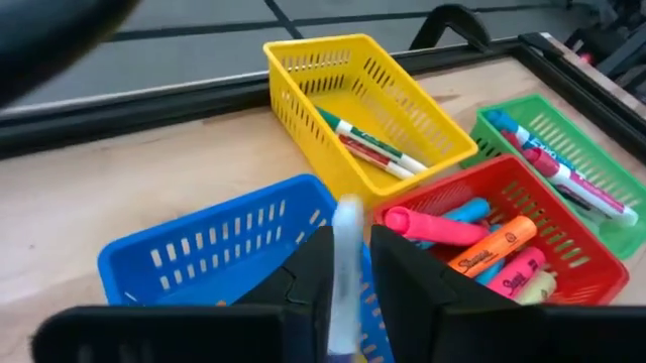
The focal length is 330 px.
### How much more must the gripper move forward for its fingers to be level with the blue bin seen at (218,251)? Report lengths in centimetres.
6.2 cm

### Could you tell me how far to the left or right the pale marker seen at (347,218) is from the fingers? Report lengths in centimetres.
left by 0.3 cm

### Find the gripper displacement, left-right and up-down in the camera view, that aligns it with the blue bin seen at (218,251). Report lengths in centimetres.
left by 7.0 cm; down by 4.2 cm

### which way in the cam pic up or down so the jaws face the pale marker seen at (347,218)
up

